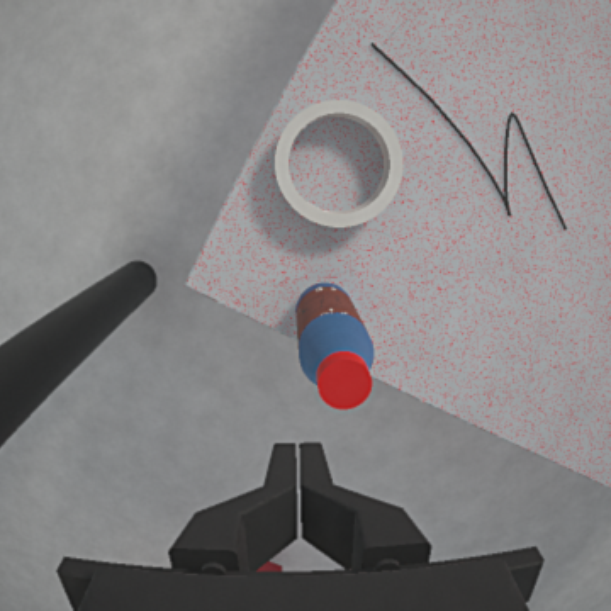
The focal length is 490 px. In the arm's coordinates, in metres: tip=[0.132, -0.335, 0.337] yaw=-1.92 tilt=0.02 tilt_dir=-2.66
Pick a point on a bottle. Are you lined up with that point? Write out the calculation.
Bottle: at (333, 345)
Spot straight below the gripper: (289, 279)
Offset right in the picture ≈ 0.024 m
Offset up in the picture ≈ -0.011 m
Picture right, in the arm's axes = (cos(yaw), sin(yaw)) = (cos(-1.92), sin(-1.92)) = (-0.342, -0.940)
Picture up, in the arm's axes = (-sin(yaw), cos(yaw)) = (0.940, -0.342)
Move = offset right * picture right + offset up * picture up = 0.024 * (-0.342, -0.940) + (-0.011) * (0.940, -0.342) = (-0.019, -0.019) m
Goal = tip + move = (0.132, -0.335) + (-0.019, -0.019) = (0.113, -0.354) m
Distance to move = sqrt((-0.019)^2 + (-0.019)^2) = 0.027 m
Lined up (within 0.02 m)? 0.027 >= 0.02, so no
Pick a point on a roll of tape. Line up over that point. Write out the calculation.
Roll of tape: at (386, 148)
Spot straight below the gripper: (289, 279)
Offset right in the picture ≈ 0.075 m
Offset up in the picture ≈ 0.105 m
Picture right, in the arm's axes = (cos(yaw), sin(yaw)) = (cos(-1.92), sin(-1.92)) = (-0.342, -0.940)
Picture up, in the arm's axes = (-sin(yaw), cos(yaw)) = (0.940, -0.342)
Move = offset right * picture right + offset up * picture up = 0.075 * (-0.342, -0.940) + 0.105 * (0.940, -0.342) = (0.073, -0.106) m
Goal = tip + move = (0.132, -0.335) + (0.073, -0.106) = (0.205, -0.441) m
Distance to move = sqrt(0.073^2 + (-0.106)^2) = 0.129 m
Lined up before the move (within 0.02 m)? 0.129 >= 0.02, so no
